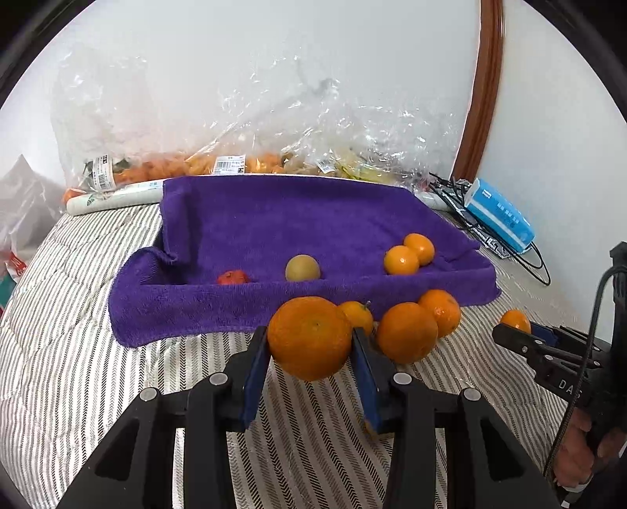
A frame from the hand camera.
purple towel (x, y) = (294, 219)
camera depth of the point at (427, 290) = 18 cm
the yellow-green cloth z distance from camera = can't see any yellow-green cloth
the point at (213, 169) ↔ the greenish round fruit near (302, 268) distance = 27 cm
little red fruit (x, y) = (232, 277)
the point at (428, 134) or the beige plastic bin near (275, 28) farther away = not in the image
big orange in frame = true
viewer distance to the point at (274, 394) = 13 cm
